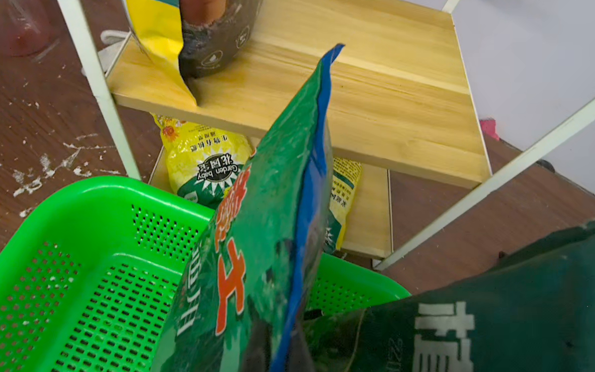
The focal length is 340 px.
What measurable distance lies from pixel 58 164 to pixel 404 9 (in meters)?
0.43

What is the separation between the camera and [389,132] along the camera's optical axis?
265 millimetres

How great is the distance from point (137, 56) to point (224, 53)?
0.242 feet

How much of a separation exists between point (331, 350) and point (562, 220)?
528 mm

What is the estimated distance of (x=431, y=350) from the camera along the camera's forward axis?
6.07 inches

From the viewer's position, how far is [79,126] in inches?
16.12

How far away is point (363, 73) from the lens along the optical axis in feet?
0.94

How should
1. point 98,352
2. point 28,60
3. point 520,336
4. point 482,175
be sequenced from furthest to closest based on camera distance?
point 28,60, point 98,352, point 482,175, point 520,336

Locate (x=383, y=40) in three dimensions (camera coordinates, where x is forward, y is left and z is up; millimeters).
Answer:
(314, -79, 128)

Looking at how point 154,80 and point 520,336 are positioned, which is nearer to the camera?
point 520,336

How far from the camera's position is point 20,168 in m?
0.37

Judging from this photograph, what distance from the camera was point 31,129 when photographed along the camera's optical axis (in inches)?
15.37

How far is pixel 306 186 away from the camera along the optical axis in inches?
3.70

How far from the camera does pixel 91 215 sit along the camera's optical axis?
0.30m

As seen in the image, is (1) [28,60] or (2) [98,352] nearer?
(2) [98,352]

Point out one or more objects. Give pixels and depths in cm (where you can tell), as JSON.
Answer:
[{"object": "green fertilizer bag", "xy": [255, 221]}, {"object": "green basket", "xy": [78, 196], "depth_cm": 28.5}]

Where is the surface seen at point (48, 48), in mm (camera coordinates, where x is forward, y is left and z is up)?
(447, 364, 187)

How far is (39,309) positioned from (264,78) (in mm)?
272
